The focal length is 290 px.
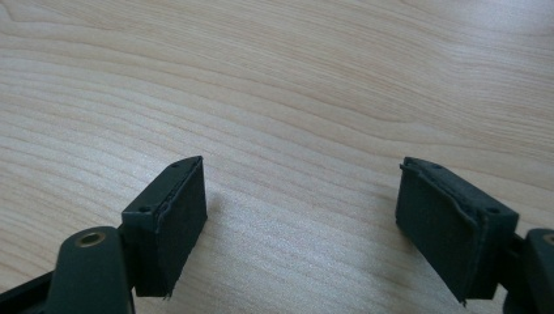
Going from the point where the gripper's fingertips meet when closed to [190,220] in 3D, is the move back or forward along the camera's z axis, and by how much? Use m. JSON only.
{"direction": "back", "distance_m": 0.036}

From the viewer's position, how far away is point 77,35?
154 mm

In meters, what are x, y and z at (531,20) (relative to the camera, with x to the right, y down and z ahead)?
(0.143, -0.077, 0.159)

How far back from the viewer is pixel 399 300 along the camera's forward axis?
0.092 m

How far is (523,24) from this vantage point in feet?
0.516

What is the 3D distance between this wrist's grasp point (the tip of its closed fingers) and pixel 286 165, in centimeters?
0.6

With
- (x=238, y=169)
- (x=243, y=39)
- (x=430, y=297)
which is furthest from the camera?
(x=243, y=39)

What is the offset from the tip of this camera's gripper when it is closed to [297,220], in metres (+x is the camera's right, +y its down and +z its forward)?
(-0.001, 0.017, -0.007)

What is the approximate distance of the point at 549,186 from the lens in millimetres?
111

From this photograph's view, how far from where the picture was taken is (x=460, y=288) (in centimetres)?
6.7

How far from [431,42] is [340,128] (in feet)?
0.257

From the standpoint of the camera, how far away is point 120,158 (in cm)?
11.7

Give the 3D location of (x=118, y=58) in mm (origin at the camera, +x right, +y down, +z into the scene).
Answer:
(-81, -51, 145)

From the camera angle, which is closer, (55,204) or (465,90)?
(55,204)

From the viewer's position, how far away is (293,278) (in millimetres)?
96

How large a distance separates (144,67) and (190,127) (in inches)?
1.82

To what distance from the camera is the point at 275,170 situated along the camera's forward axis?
0.376 feet

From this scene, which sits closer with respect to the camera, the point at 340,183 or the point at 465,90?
the point at 340,183

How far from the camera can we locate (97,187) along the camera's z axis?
110mm

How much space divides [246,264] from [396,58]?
0.403 ft

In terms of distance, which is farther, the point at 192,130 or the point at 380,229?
the point at 192,130

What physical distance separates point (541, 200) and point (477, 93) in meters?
0.054

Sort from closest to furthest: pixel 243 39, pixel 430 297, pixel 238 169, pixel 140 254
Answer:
pixel 140 254
pixel 430 297
pixel 238 169
pixel 243 39

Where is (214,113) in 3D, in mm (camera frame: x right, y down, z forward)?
(-28, -20, 128)

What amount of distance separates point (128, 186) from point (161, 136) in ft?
0.081

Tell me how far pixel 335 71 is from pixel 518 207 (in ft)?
0.308

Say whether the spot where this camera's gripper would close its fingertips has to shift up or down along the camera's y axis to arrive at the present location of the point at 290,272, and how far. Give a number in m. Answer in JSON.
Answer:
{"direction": "down", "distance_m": 0.033}
